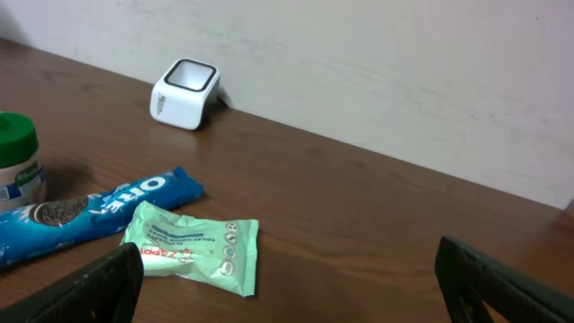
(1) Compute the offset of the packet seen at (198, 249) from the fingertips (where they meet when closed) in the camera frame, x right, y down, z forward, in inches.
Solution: (-3.0, 1.8, 6.4)
